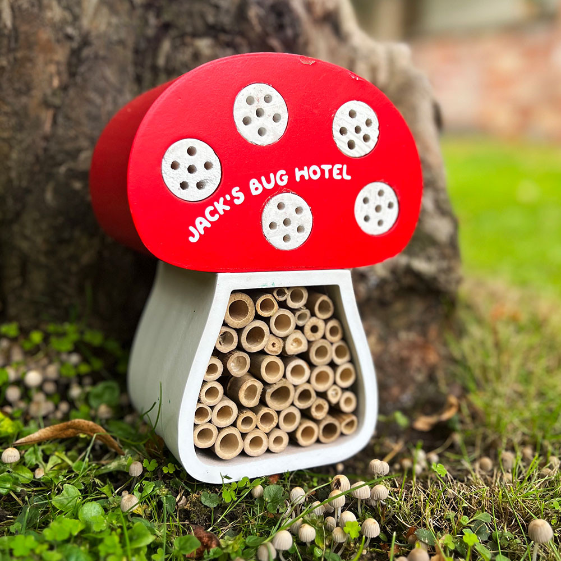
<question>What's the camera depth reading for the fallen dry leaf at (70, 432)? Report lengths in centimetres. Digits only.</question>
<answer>54.4</answer>
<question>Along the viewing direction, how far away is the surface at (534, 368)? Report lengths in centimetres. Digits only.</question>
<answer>70.7</answer>
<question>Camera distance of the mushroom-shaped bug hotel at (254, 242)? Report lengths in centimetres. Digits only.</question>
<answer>49.1</answer>
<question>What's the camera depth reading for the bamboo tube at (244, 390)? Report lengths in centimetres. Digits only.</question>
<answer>50.6</answer>
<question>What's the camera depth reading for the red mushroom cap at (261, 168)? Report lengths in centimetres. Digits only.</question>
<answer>48.5</answer>
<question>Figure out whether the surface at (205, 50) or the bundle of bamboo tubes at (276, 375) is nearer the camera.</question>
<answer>bundle of bamboo tubes at (276, 375)</answer>
